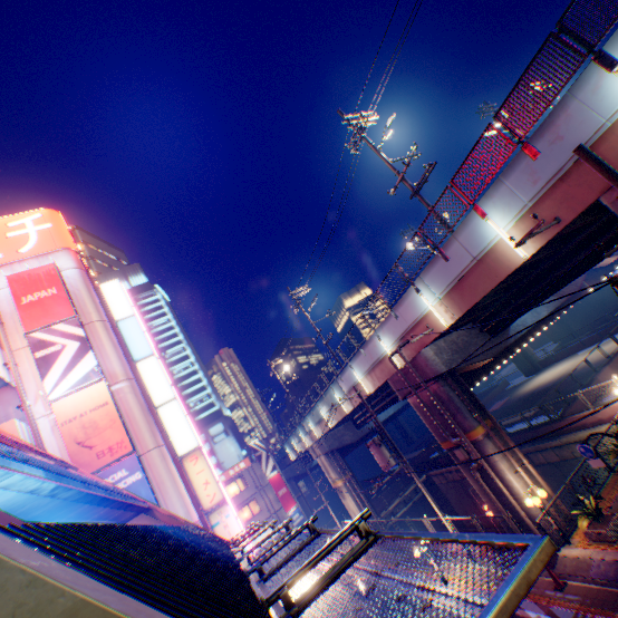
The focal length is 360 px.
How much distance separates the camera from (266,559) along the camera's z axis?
5.59 metres

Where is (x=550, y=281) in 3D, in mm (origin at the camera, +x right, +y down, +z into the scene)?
(10028, -1142, 14206)

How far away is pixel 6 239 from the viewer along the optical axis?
2492 centimetres

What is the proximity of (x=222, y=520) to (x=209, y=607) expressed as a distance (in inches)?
864

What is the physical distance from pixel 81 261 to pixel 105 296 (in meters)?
2.92

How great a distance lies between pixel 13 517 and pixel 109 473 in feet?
64.6

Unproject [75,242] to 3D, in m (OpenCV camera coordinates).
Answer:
(-17.18, -4.97, 27.24)

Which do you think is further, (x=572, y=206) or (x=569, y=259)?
(x=569, y=259)

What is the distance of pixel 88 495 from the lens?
801 cm

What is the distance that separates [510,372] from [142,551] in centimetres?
7237

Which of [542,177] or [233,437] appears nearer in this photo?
[542,177]

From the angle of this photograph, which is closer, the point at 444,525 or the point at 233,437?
the point at 444,525

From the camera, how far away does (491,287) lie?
13048mm

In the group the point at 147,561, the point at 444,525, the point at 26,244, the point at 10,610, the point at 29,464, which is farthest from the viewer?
the point at 444,525

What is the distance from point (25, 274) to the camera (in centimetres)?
2312

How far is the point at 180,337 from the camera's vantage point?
79882mm

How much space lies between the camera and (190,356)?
257ft

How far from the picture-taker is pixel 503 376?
64200 mm

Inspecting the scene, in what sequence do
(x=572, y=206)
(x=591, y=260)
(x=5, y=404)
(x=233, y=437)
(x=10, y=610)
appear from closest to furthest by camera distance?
(x=10, y=610) → (x=572, y=206) → (x=591, y=260) → (x=5, y=404) → (x=233, y=437)

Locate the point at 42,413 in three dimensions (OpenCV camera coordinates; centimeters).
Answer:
(-1438, 563, 2046)

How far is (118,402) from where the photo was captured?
70.4 ft

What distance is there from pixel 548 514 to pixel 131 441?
19.8 m

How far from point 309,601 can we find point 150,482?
19560 millimetres
